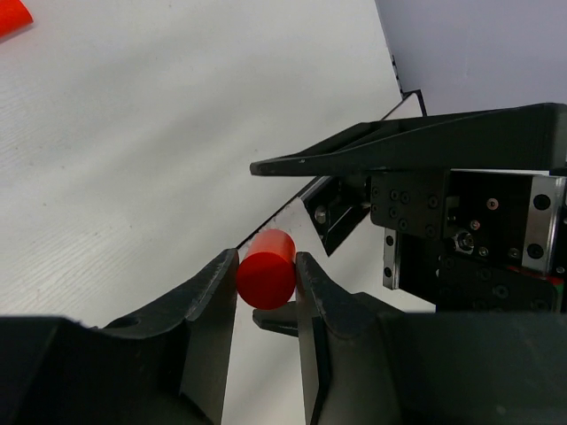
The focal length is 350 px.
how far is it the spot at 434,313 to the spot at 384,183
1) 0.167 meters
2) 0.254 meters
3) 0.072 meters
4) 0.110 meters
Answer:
1
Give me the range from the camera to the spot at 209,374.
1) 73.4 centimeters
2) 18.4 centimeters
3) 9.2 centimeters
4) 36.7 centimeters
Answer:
3
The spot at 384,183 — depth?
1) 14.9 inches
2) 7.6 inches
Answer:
2
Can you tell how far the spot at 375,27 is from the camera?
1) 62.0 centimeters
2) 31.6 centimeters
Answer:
1
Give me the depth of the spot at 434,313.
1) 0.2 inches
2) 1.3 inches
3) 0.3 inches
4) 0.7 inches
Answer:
2
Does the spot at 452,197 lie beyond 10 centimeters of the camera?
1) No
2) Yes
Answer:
2
